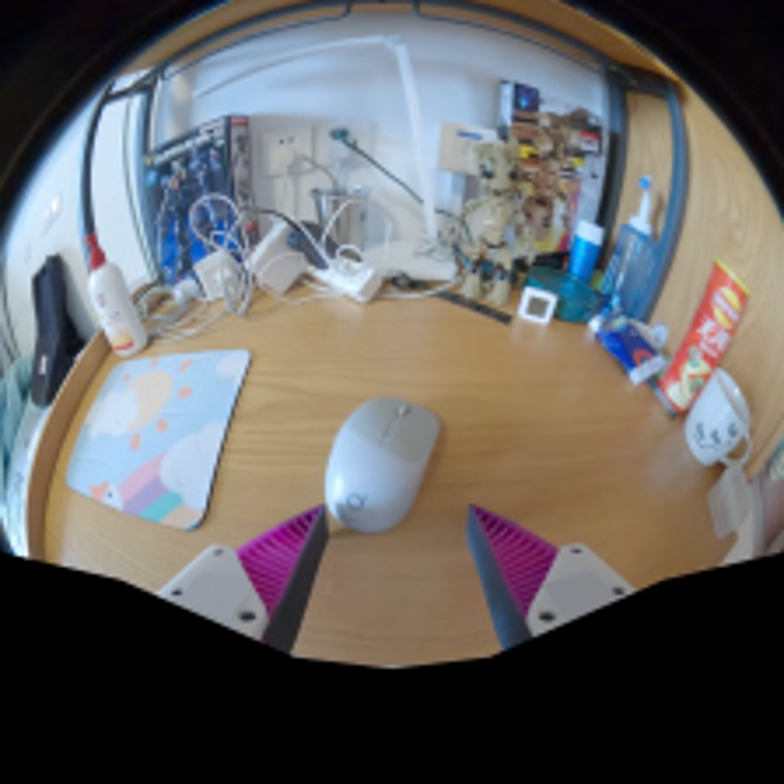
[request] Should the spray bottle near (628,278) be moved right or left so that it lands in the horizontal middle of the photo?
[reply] left
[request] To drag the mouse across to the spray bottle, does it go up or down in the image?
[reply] up
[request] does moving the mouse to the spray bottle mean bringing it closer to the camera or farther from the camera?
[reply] farther
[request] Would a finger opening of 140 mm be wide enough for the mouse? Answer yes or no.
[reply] yes
